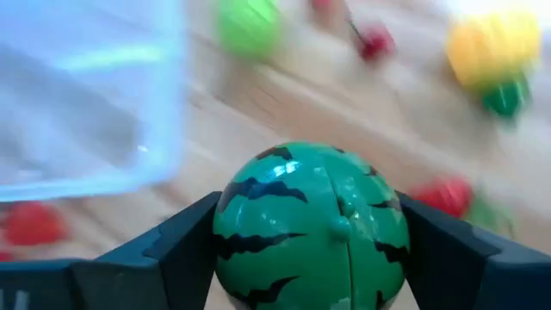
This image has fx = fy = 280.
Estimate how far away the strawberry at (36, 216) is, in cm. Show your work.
True span ≈ 3.2 cm
Opposite edges: (36, 201), (36, 244)
Apparent span = 244 - 201 = 43 px
Distance from the camera = focal length × true span / apparent span = 280 × 3.2 / 43 = 20.8 cm
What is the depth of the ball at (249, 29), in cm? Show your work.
True span ≈ 4.6 cm
Opposite edges: (219, 29), (280, 29)
Apparent span = 280 - 219 = 61 px
Distance from the camera = focal length × true span / apparent span = 280 × 4.6 / 61 = 21.1 cm
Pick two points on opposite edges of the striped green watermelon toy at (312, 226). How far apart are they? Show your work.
True span ≈ 5.5 cm
Opposite edges: (213, 226), (406, 226)
Apparent span = 406 - 213 = 193 px
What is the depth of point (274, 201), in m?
0.071
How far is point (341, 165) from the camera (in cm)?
7.7
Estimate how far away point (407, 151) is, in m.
0.194
